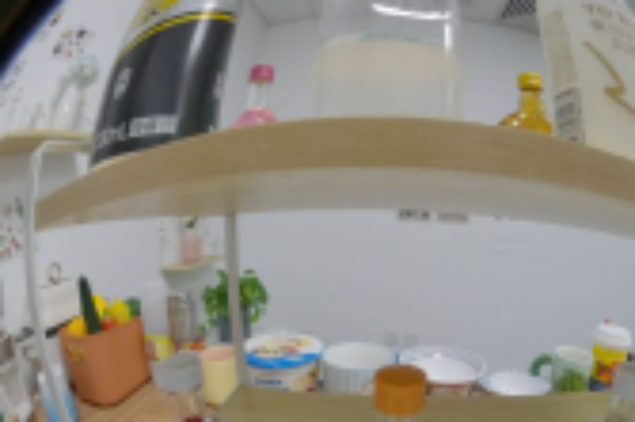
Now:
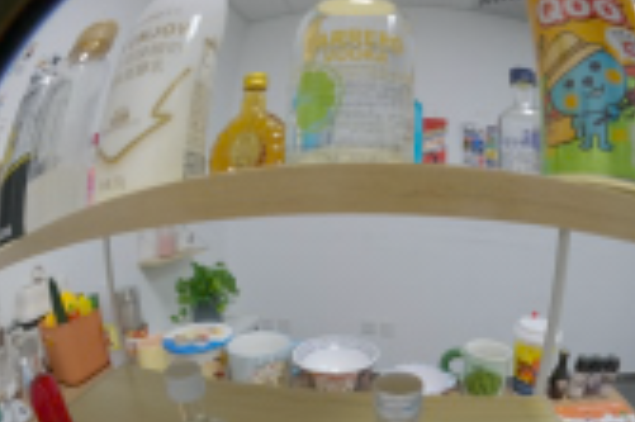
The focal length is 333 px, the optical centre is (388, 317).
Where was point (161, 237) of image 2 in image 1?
[185, 241]
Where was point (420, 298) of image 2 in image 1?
[443, 308]
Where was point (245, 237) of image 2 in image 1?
[264, 245]
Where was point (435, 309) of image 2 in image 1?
[458, 319]
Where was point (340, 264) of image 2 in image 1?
[364, 273]
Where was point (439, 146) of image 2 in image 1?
hidden
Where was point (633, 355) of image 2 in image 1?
out of view
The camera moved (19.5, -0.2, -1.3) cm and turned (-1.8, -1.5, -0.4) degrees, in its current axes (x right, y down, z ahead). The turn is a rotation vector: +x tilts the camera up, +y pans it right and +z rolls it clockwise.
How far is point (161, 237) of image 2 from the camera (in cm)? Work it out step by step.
Same point in image 1: (185, 241)
Lens distortion: too large to triangulate
Estimated depth ≈ 116.7 cm
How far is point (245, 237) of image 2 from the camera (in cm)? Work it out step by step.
Same point in image 1: (264, 245)
Lens distortion: too large to triangulate
Estimated depth ≈ 190.3 cm
